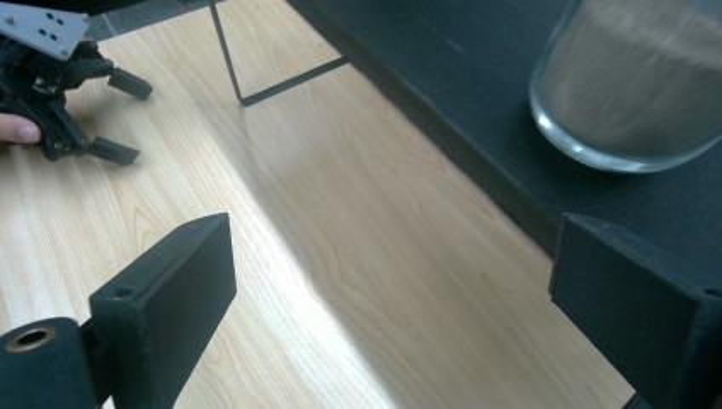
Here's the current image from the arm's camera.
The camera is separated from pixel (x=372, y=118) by 38 cm.
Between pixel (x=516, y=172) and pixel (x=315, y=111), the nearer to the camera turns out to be pixel (x=516, y=172).
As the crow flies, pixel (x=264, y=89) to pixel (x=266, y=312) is 24 cm.
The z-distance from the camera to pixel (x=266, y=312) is 28 cm.
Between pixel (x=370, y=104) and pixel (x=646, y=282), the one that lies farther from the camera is pixel (x=370, y=104).
